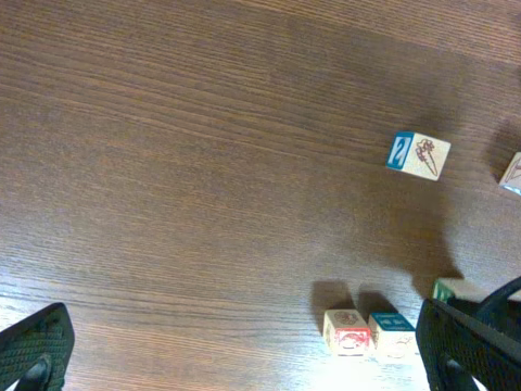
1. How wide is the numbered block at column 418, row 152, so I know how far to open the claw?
Roughly 39 mm.
